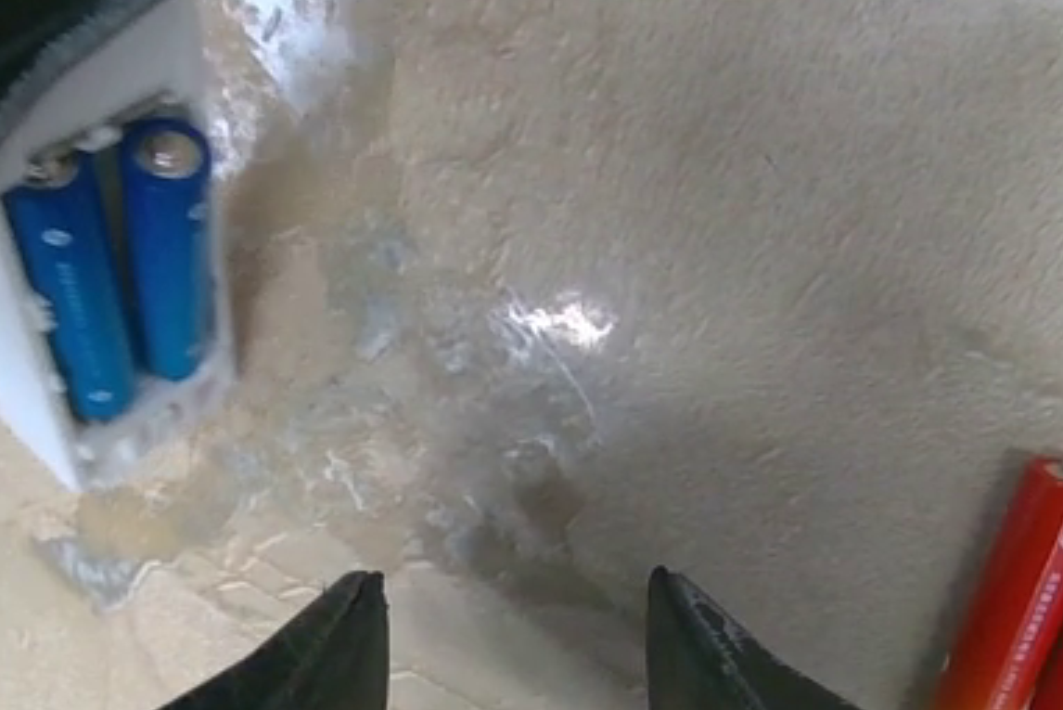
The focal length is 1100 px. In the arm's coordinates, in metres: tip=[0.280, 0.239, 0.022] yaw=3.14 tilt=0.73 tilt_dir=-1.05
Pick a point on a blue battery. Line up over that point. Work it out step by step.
Blue battery: pixel (51, 210)
Going straight down, the gripper lands at: (544, 570)
Offset right in the image: about -0.035 m
Offset up in the image: about 0.052 m
Image right, in the arm's axes = (cos(yaw), sin(yaw)) = (cos(3.14), sin(3.14)) = (-1.000, 0.002)
Image up, in the arm's axes = (-sin(yaw), cos(yaw)) = (-0.002, -1.000)
Move = offset right * image right + offset up * image up = -0.035 * (-1.000, 0.002) + 0.052 * (-0.002, -1.000) = (0.035, -0.052) m
Goal = tip + move = (0.280, 0.239) + (0.035, -0.052) = (0.315, 0.187) m
Length of the move = sqrt(0.035^2 + (-0.052)^2) = 0.063 m
Lined up to begin with (within 0.02 m)? 0.063 >= 0.02, so no
